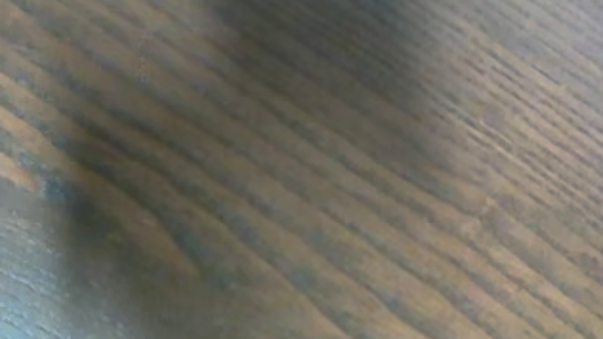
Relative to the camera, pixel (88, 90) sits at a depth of 209mm.
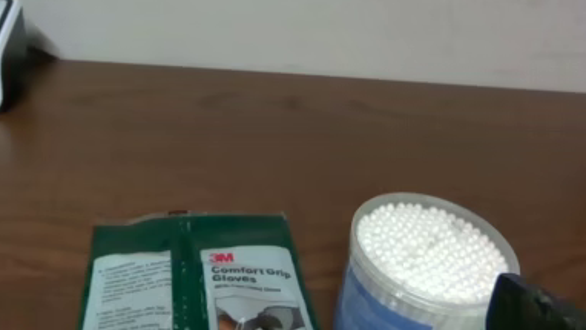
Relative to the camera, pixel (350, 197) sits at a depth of 426mm.
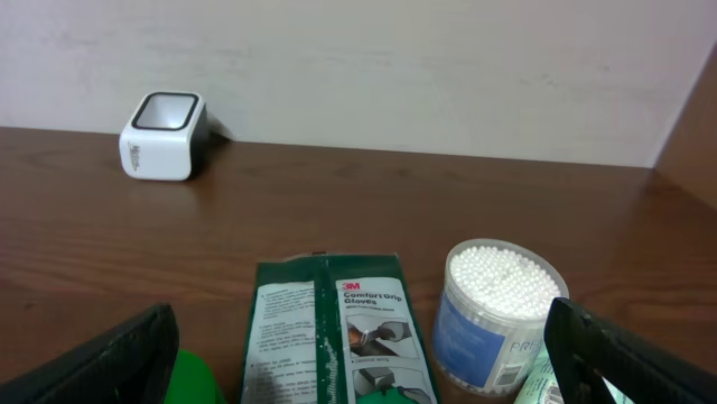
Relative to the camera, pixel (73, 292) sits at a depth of 308mm.
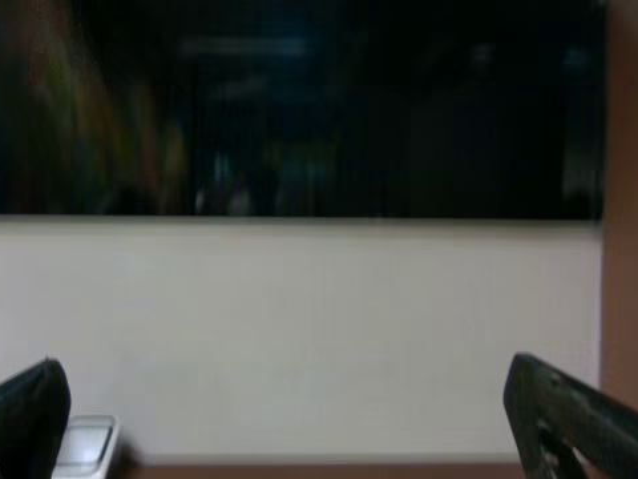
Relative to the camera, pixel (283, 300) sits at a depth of 674mm.
